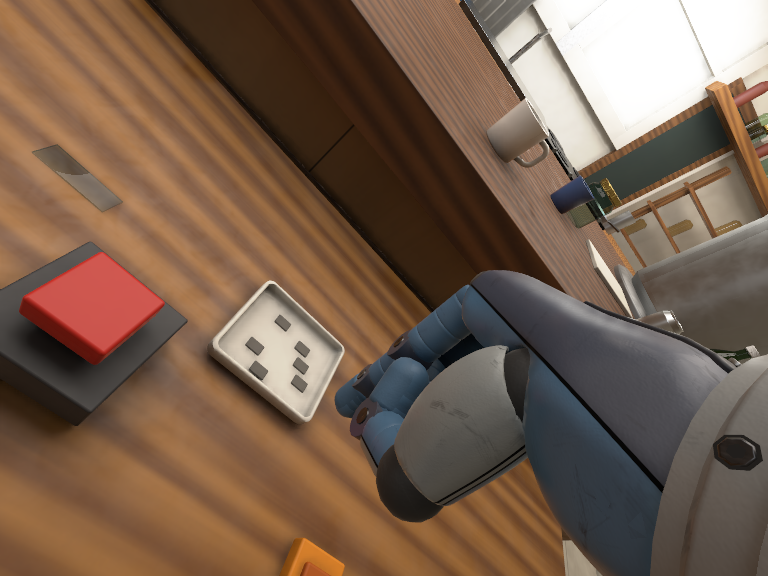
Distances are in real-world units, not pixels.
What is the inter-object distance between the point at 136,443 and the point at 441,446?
0.329m

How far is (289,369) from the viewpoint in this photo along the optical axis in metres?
0.431

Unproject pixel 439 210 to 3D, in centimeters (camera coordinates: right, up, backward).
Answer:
(9.5, 13.3, -61.4)

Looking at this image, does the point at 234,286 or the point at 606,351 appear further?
the point at 234,286

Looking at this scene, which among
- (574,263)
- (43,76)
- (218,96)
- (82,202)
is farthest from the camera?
(574,263)

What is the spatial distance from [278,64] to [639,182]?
392.0cm

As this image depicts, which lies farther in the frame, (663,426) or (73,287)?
(73,287)

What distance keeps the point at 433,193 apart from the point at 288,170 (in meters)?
0.245

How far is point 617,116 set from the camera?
125.90 inches

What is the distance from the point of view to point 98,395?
25.7cm

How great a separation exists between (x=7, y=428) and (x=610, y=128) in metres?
4.115

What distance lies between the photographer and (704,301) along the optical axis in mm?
1108

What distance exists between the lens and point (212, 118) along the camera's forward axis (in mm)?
523

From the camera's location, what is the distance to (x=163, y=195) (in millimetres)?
415

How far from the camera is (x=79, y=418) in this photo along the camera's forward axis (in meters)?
0.263

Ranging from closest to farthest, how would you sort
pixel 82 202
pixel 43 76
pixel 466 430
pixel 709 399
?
1. pixel 709 399
2. pixel 466 430
3. pixel 82 202
4. pixel 43 76

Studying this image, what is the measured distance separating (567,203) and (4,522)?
3.618 feet

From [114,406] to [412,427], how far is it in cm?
32.6

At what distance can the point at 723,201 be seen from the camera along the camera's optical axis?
3.406 meters

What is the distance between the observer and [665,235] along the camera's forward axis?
3.729 m

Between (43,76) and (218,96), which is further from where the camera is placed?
(218,96)

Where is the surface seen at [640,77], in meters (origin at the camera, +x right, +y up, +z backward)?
(2.182, 1.790, -3.043)

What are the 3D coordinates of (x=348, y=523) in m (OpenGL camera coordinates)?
(-0.040, -0.268, -0.407)
